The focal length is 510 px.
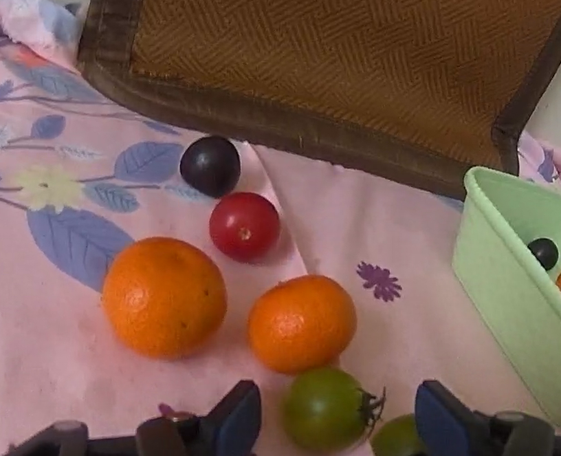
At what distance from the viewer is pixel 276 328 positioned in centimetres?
16.3

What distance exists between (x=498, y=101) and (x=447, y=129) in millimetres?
58

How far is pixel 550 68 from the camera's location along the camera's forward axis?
0.405 metres

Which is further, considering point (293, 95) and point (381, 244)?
point (293, 95)

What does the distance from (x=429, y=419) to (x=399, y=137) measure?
284 mm

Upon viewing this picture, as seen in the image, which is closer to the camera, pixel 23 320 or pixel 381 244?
pixel 23 320

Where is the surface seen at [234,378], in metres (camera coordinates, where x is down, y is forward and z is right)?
(0.051, 0.170, -0.017)

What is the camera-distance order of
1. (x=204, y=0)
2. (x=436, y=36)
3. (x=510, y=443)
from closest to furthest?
1. (x=510, y=443)
2. (x=204, y=0)
3. (x=436, y=36)

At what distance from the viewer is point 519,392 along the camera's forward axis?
0.225 metres

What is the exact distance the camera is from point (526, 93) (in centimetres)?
42.1

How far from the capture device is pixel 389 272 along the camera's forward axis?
0.256m

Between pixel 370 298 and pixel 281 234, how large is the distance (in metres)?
0.051

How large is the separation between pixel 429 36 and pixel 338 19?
0.075 meters

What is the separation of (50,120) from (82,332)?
0.437 ft

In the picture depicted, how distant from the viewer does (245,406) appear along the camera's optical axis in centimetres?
12.2

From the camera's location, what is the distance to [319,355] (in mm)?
163

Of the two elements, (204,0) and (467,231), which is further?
(204,0)

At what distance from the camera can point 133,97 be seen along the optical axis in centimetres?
28.9

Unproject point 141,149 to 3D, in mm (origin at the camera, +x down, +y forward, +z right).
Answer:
(-40, 253, -71)

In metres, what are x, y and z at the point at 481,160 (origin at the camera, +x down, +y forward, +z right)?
(-0.061, 0.416, 0.172)

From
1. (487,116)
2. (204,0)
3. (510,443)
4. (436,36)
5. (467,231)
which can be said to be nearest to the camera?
(510,443)

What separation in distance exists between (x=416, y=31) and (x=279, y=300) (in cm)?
28.7

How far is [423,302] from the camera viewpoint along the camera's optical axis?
248 mm
